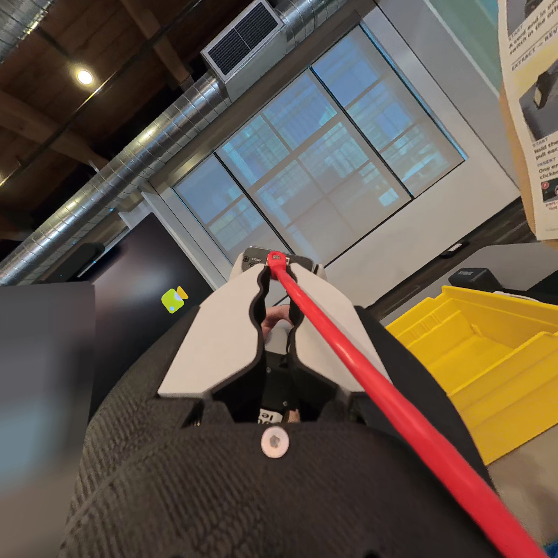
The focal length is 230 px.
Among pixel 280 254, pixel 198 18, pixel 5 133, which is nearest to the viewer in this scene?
pixel 280 254

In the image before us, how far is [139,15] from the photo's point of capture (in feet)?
5.63

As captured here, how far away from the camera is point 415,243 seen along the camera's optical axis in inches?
110.19

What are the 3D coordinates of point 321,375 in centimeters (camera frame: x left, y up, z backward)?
(-1.2, -2.8, -6.8)

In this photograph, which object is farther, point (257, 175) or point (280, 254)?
point (257, 175)

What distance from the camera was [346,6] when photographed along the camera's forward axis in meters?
2.66

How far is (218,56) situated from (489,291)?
263.7 cm

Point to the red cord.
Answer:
(377, 392)

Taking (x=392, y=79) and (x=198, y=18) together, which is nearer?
(x=198, y=18)

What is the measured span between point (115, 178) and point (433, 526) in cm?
294.8

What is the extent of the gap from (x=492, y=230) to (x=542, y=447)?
309.9cm

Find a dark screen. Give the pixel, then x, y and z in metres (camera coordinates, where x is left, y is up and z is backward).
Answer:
(144, 277), at (0.889, 0.009, -1.552)

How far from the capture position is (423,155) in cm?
277.9

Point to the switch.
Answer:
(302, 262)

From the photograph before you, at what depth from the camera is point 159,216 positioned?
2.63 metres

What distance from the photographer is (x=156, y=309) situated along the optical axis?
5.132 ft

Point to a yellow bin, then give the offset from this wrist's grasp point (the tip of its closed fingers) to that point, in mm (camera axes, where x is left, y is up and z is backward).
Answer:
(471,356), offset (-321, -136, -244)

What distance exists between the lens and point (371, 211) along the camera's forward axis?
113.38 inches

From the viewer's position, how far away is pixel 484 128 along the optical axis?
2536 millimetres

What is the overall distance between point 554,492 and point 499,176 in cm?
360.7

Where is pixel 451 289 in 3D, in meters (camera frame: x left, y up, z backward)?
(-0.304, -0.018, -0.413)
